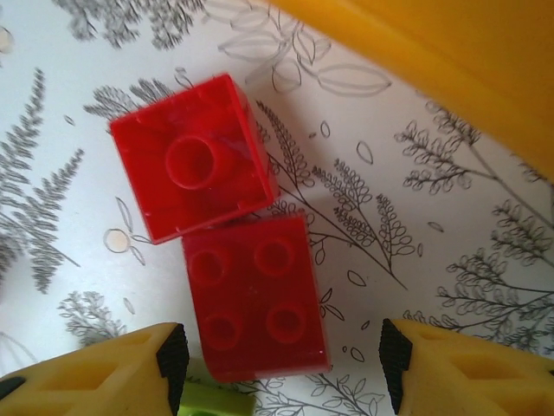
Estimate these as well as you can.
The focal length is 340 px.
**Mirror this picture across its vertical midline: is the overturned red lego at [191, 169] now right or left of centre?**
Right.

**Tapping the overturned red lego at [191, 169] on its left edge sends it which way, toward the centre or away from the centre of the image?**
Toward the centre.

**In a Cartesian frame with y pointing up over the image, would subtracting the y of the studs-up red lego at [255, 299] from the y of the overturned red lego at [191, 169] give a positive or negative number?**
Positive.

